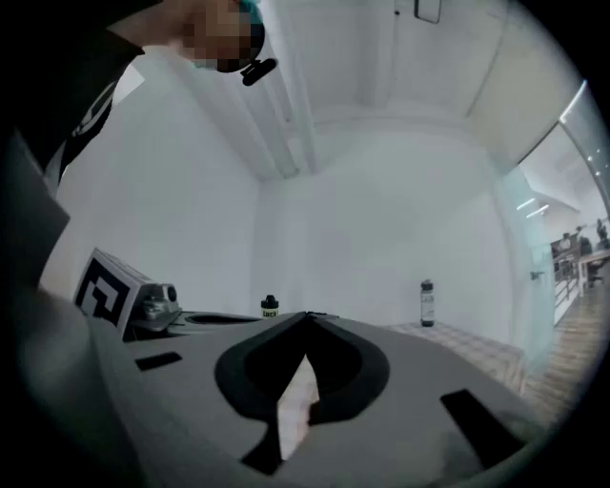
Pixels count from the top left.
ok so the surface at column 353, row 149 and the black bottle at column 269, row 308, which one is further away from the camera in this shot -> The surface at column 353, row 149
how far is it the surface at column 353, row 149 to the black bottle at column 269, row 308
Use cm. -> Roughly 90.5 cm
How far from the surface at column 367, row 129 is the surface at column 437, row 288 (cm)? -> Roughly 94.1 cm
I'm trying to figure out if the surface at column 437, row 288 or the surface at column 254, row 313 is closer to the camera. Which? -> The surface at column 437, row 288
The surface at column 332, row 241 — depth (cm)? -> Roughly 73.0 cm
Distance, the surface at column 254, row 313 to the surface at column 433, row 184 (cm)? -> Roughly 127.4 cm
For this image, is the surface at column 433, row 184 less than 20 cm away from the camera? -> No
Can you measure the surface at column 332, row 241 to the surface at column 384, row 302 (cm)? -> Roughly 41.1 cm
